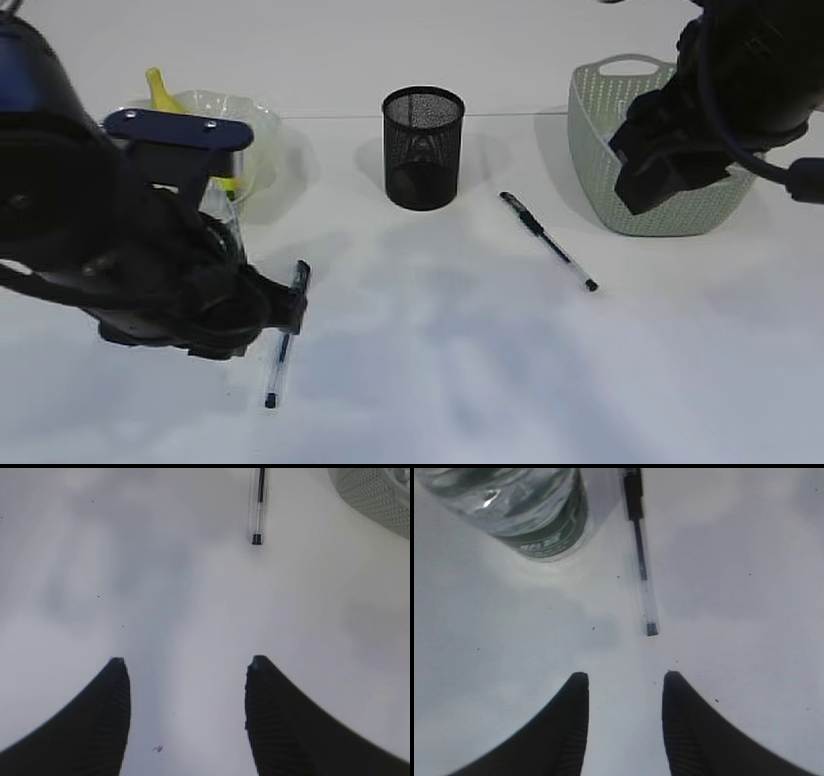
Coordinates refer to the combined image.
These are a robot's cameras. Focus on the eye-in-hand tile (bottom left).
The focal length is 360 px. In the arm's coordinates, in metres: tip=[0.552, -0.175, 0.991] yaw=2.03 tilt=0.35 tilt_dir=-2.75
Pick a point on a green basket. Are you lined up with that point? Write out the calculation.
Green basket: at (378, 482)
Spot straight below the gripper: (177, 601)
Offset right in the image ≈ 0.136 m
Offset up in the image ≈ 0.088 m
Image right, in the arm's axes = (cos(yaw), sin(yaw)) = (cos(2.03), sin(2.03)) = (-0.443, 0.896)
Image up, in the arm's axes = (-sin(yaw), cos(yaw)) = (-0.896, -0.443)
Move = offset right × image right + offset up × image up = 0.136 × (-0.443, 0.896) + 0.088 × (-0.896, -0.443) = (-0.139, 0.083) m
New position = tip + move = (0.552, -0.175) + (-0.139, 0.083) = (0.413, -0.092) m
Length of the move = √((-0.139)² + 0.083²) = 0.162 m
Lined up (within 0.02 m)? 0.162 ≥ 0.02, so no
